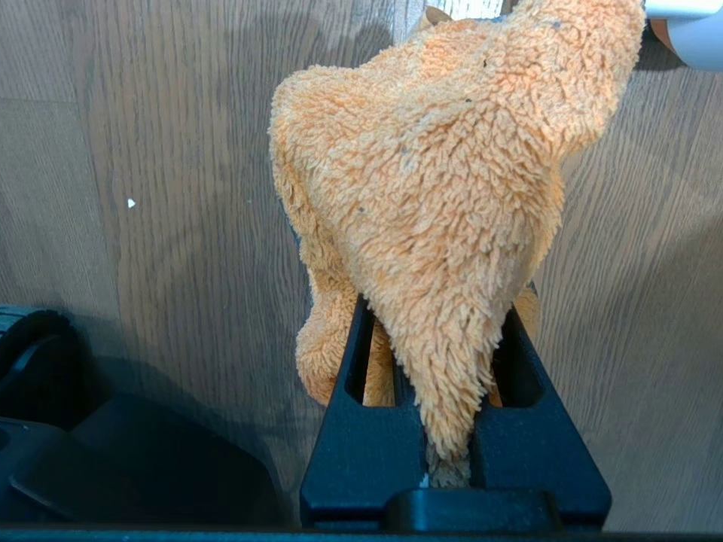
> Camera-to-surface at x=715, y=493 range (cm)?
Seen from the camera, the surface at x=715, y=493 lies at a depth of 51.4cm.
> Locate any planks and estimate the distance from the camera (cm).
x=129, y=150, 39.5cm
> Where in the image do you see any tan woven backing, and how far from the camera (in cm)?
I don't see the tan woven backing anywhere in the frame.
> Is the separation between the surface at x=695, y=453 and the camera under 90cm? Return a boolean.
True
